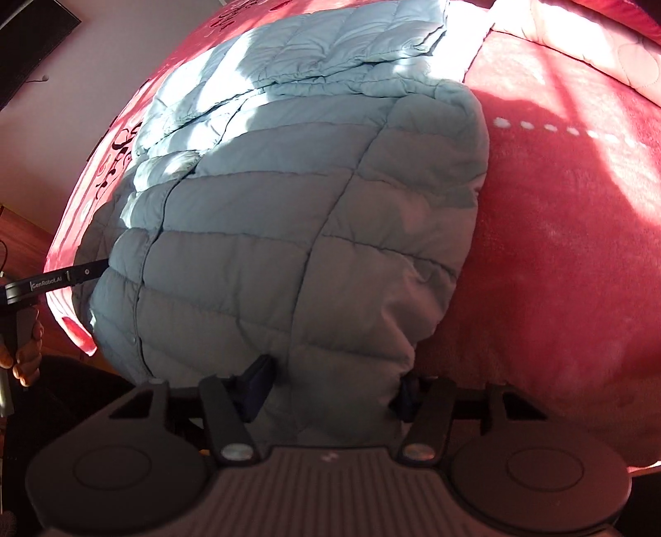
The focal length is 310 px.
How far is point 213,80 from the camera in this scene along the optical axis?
23.7 cm

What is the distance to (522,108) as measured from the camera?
0.505 feet

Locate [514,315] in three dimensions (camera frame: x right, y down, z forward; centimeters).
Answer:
(8.4, 1.2, 12.2)

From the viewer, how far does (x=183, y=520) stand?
0.035 metres

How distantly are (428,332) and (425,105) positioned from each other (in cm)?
13.3

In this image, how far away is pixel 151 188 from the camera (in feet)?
0.748

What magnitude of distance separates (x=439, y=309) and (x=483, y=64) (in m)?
0.218

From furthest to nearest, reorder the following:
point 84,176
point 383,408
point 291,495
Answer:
1. point 84,176
2. point 383,408
3. point 291,495

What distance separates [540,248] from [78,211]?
2.309 ft

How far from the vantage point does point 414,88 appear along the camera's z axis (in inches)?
6.27

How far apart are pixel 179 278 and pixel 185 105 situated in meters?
0.211

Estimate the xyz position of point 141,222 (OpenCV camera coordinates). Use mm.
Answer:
(-157, -57, 220)

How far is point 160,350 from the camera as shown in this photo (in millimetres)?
174

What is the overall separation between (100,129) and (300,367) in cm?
179.1

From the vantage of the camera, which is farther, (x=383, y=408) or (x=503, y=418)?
(x=383, y=408)

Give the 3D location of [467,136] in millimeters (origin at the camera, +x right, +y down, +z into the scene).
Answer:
(75, -83, 141)

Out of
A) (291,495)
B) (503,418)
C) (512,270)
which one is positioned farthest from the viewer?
(512,270)

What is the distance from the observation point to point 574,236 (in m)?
0.117

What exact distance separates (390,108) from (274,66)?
113mm

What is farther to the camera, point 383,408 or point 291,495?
point 383,408

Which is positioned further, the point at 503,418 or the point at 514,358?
the point at 514,358

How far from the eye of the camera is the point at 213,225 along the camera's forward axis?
170 millimetres

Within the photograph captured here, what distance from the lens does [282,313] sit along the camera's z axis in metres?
0.135
